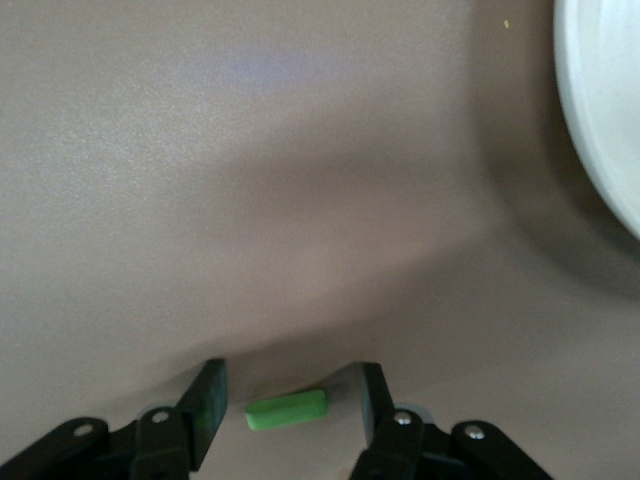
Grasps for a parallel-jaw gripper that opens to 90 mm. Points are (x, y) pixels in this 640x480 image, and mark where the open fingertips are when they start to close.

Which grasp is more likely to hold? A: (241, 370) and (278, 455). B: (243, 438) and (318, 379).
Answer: A

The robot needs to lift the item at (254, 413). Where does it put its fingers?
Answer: [[196, 422], [378, 391]]

